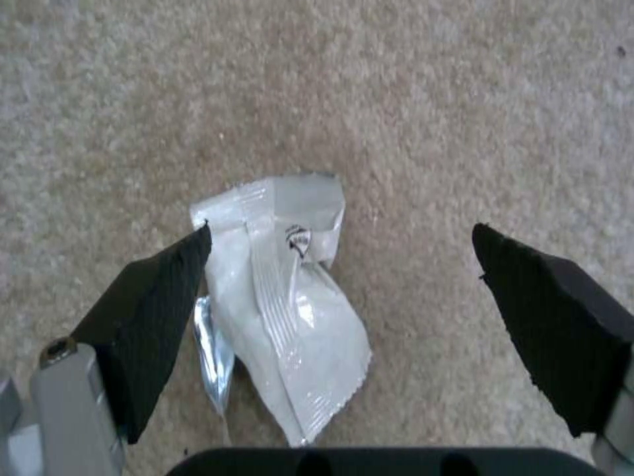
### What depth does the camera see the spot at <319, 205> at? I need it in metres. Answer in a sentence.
Along the camera's viewing axis, the spot at <319, 205> is 0.137 metres out.

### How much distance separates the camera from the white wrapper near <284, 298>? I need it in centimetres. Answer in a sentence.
The white wrapper near <284, 298> is at a depth of 12.4 centimetres.

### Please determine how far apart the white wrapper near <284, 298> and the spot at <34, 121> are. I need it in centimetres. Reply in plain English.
Straight-line distance, the white wrapper near <284, 298> to the spot at <34, 121>: 13.2 centimetres.

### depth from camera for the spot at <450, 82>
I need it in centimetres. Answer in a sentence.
In this image, the depth of the spot at <450, 82> is roughly 18.7 centimetres.

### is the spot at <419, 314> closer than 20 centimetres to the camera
yep

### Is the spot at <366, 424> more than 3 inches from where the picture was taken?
yep

